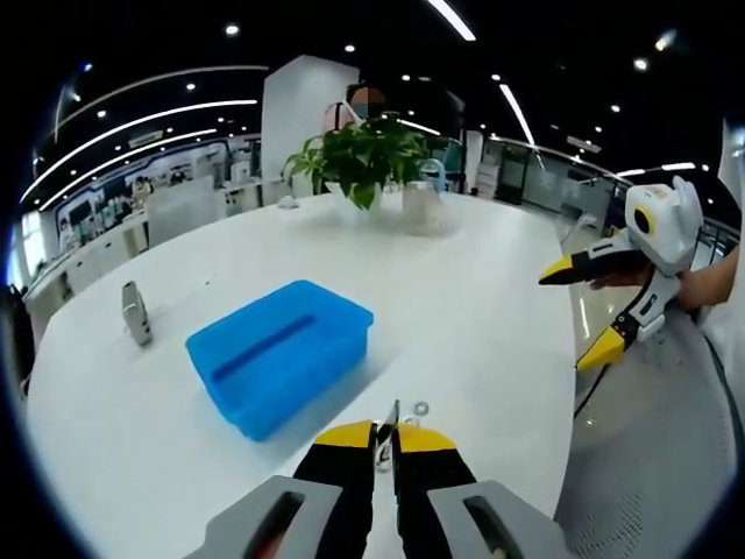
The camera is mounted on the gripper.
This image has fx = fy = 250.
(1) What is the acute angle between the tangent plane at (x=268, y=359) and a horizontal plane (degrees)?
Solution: 2
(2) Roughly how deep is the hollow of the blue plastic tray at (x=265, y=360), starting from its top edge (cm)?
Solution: 5.1
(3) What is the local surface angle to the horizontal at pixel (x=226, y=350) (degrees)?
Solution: 81
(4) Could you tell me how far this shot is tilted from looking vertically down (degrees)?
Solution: 61
